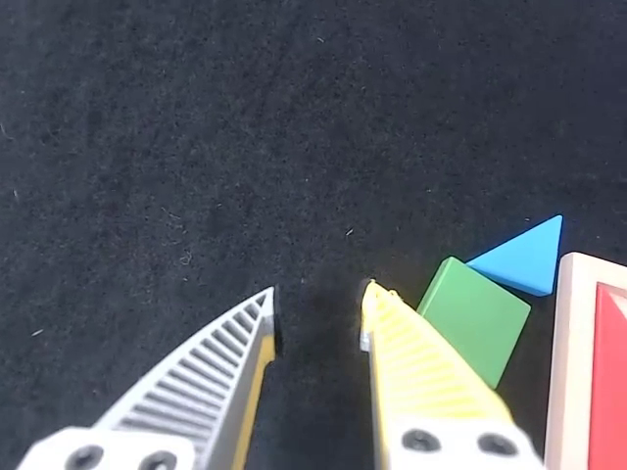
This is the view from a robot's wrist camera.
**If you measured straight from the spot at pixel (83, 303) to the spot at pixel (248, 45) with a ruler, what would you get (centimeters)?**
Roughly 12 cm.

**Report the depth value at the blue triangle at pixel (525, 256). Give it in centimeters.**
Roughly 17 cm.

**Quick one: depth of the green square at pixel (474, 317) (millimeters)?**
Roughly 159 mm.

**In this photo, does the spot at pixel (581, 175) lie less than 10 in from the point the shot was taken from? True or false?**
True.

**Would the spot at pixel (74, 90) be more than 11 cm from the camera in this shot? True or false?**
True.

